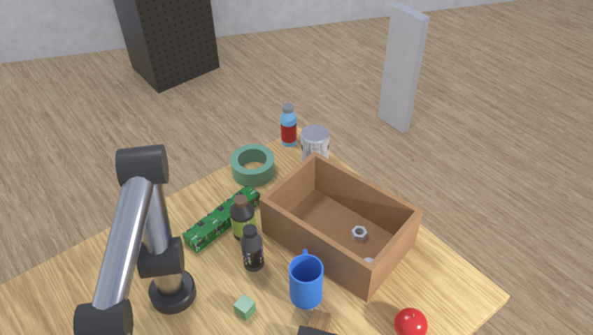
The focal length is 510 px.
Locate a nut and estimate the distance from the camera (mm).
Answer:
(358,236), 1184 mm

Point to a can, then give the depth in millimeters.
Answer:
(315, 141), 1285 millimeters

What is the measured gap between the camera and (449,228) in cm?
234.9

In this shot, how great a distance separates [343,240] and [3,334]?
745mm

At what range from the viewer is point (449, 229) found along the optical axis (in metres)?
2.346

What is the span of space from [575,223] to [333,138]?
123.9 centimetres

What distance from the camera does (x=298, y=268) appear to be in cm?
107.7

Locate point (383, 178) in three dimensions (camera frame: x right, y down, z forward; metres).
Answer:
(0.439, 0.055, 2.580)

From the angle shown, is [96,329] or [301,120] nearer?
[96,329]

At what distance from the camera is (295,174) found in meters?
1.194

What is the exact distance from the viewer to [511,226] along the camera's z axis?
235.3 centimetres

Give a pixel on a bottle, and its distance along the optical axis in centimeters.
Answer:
(288, 125), 137.7 centimeters

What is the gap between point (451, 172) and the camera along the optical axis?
2.605 metres

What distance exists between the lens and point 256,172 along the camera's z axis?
129.6 cm

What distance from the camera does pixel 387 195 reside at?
3.737 feet

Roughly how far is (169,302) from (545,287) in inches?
66.78

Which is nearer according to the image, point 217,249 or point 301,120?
point 217,249

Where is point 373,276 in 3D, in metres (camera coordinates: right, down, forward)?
(0.156, 0.221, 1.031)

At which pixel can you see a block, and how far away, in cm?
[319,320], 103.1 cm

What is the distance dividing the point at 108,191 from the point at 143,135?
432 mm

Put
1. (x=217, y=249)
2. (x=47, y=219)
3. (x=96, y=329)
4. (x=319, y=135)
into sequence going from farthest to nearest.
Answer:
(x=47, y=219) → (x=319, y=135) → (x=217, y=249) → (x=96, y=329)
